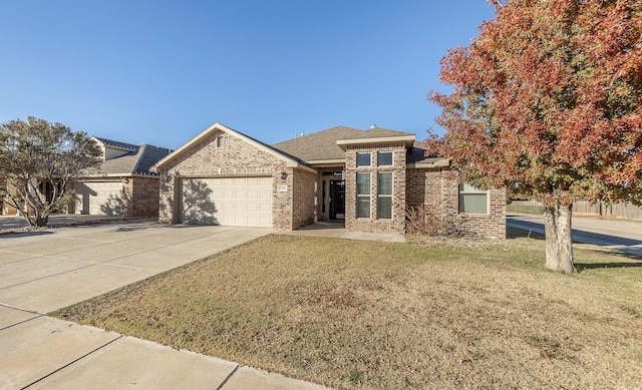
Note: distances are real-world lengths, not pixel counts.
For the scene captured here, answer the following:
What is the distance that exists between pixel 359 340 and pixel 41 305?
4724 millimetres

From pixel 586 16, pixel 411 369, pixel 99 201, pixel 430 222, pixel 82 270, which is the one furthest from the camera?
pixel 99 201

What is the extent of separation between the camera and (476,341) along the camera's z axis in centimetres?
302

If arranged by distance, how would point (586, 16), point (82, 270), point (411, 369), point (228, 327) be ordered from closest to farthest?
point (411, 369)
point (228, 327)
point (586, 16)
point (82, 270)

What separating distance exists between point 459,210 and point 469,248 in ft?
8.59

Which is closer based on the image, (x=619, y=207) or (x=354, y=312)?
(x=354, y=312)

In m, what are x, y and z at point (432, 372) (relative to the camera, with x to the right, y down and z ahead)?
(1.06, 1.69, 2.49)

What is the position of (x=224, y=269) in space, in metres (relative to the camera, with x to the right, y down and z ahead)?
(-2.14, 1.64, 5.77)

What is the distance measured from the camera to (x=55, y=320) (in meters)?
3.47

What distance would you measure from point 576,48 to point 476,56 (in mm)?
1644

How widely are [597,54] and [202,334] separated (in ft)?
23.1

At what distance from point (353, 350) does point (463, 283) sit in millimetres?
3209

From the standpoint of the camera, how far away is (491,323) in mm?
3441

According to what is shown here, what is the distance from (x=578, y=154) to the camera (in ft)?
14.1

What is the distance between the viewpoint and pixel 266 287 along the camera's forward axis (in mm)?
4688

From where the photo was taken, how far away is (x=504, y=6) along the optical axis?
5.48 m

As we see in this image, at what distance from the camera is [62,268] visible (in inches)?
226

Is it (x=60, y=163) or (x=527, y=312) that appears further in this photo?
(x=60, y=163)

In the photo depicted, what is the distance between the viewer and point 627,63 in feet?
12.7

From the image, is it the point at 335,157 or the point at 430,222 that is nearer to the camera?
the point at 430,222

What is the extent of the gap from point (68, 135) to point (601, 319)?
17.7 m

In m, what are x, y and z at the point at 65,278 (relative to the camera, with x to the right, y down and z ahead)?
(-4.99, 1.63, 5.12)

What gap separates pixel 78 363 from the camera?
2611mm
